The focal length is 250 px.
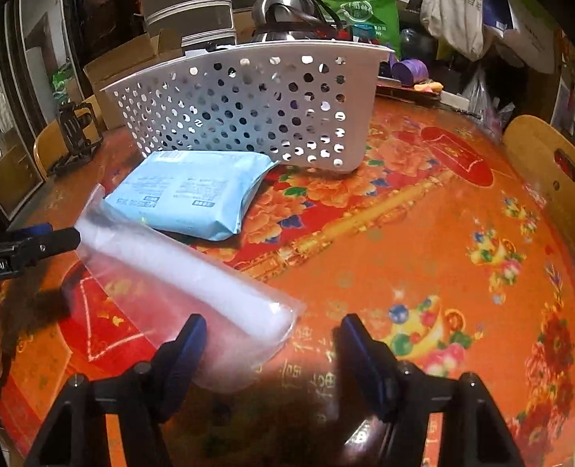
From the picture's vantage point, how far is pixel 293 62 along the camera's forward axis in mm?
142

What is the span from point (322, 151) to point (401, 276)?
121mm

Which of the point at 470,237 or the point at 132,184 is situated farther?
the point at 132,184

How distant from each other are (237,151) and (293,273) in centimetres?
12.3

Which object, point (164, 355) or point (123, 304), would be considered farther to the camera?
point (123, 304)

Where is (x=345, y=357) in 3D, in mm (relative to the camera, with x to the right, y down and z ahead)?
(32, 65, 116)

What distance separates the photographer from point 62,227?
21.0 cm

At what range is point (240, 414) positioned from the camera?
96 mm

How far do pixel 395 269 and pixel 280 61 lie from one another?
0.165 m

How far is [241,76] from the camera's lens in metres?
0.157

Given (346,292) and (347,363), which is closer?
(347,363)

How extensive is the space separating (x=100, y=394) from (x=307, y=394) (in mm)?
95

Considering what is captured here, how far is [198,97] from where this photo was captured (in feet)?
0.581

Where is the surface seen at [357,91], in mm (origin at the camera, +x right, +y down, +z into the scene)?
(52, -104, 153)

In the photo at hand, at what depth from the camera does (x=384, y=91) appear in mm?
430

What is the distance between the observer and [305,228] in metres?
0.181

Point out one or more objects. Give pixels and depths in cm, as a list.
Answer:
- basket (244,103): 17.7 cm
- pack (192,190): 17.2 cm

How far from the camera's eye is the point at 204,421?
0.305ft
